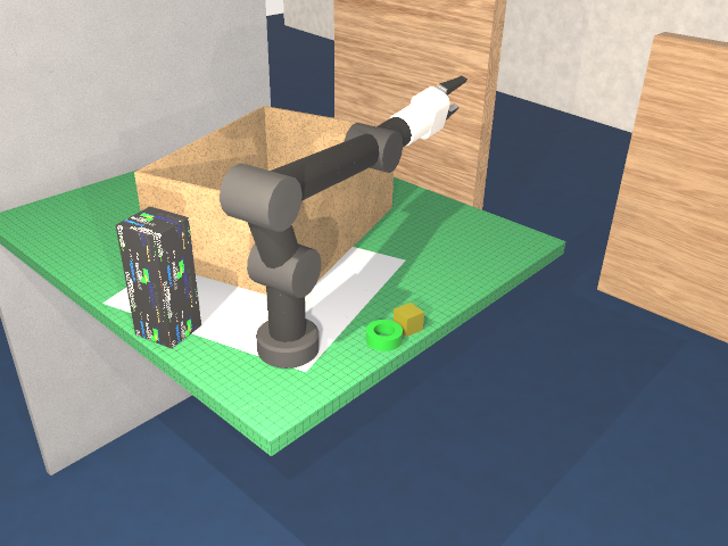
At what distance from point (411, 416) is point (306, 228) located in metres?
0.976

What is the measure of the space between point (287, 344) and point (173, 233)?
219mm

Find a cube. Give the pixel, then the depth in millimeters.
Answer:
(408, 319), 1058 millimeters

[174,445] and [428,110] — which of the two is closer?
[428,110]

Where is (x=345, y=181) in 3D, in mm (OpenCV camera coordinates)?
(-32, -158, 1213)

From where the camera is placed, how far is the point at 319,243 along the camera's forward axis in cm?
117.6

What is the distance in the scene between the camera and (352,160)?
3.415ft

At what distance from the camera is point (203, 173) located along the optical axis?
133.1 centimetres

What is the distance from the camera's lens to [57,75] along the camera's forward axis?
1391mm

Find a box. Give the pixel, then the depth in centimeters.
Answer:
(159,275), 97.1 centimeters

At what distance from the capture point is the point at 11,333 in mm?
1523

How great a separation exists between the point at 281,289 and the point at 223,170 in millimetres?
529

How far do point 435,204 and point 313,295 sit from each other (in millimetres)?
428

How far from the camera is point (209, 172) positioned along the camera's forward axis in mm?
1350

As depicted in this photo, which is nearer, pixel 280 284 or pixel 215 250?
pixel 280 284

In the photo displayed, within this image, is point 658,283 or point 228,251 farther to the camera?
point 658,283

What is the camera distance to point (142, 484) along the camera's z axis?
67.84 inches

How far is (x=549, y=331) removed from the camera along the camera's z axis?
2305 millimetres

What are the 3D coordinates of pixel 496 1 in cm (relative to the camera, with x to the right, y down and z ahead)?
(40.0, -81.9, 212.7)
